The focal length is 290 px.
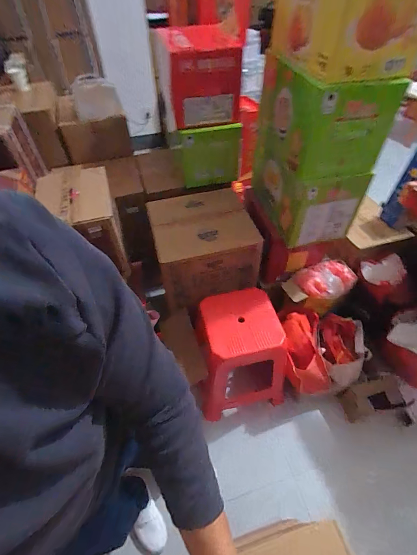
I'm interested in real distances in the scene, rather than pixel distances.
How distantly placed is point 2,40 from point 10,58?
0.10 m

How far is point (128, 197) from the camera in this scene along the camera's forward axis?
1239 mm

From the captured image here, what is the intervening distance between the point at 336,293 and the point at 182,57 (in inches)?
42.34

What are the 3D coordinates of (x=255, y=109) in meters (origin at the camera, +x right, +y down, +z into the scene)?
(0.273, -0.983, 1.693)

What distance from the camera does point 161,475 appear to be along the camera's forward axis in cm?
31.7

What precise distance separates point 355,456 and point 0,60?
313.8cm

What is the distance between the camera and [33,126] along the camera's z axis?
1222 mm

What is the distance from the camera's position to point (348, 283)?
1.26 metres

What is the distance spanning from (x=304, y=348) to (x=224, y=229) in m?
0.57

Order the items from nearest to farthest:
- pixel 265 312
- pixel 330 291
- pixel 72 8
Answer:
1. pixel 265 312
2. pixel 330 291
3. pixel 72 8

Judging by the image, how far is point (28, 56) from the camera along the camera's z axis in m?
1.91

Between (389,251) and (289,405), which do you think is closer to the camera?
(389,251)

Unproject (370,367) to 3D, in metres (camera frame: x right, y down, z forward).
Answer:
(0.792, 0.441, 1.421)

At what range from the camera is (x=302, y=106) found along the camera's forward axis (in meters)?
0.81

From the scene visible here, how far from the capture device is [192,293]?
45.15 inches

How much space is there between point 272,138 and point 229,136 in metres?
0.20

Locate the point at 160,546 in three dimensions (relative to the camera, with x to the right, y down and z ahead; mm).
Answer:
(-164, 915, 985)

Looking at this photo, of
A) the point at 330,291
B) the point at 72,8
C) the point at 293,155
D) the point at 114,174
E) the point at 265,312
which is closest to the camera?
the point at 293,155

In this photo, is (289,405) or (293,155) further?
(289,405)

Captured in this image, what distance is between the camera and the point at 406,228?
1.26 metres

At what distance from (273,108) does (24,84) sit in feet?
4.36

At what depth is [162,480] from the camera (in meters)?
0.32

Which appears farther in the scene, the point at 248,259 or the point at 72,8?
the point at 72,8
